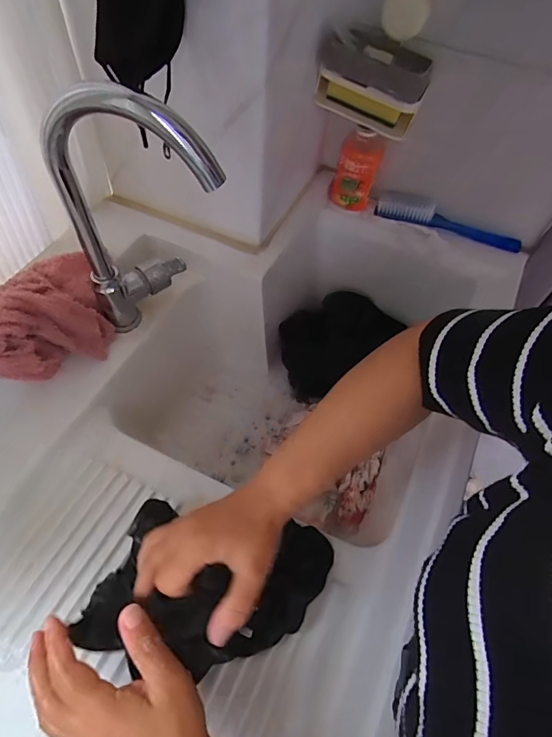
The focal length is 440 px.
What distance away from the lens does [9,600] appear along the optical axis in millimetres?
438

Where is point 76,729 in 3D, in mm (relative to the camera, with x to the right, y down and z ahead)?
(-134, 242, 292)

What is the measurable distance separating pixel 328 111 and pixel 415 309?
33.9 cm

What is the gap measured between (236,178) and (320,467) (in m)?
0.470

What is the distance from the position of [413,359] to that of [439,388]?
0.038 metres

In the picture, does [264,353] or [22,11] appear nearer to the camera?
[22,11]

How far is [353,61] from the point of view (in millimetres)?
500

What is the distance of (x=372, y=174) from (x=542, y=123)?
0.223m

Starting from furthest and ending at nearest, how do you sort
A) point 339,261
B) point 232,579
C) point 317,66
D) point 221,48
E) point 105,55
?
1. point 339,261
2. point 317,66
3. point 221,48
4. point 105,55
5. point 232,579

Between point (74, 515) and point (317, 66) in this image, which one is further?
point (317, 66)

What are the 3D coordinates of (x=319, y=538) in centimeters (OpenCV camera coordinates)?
(4.6, 17.8, 45.7)

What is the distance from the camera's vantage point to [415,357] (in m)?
0.396

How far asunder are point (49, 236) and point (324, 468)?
52.6 centimetres

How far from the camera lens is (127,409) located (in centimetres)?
67.1

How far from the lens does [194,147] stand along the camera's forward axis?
0.363 m

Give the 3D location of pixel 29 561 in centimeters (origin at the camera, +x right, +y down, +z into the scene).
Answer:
(-26.2, 20.6, 46.4)

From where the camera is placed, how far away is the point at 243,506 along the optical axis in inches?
14.55

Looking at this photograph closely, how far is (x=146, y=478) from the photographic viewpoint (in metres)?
0.510

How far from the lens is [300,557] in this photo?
17.12 inches

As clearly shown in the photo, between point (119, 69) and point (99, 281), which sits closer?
point (119, 69)

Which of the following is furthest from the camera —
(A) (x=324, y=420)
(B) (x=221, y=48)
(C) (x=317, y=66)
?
(C) (x=317, y=66)

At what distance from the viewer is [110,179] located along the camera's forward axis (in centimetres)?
69.0

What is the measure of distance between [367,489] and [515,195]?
486 mm
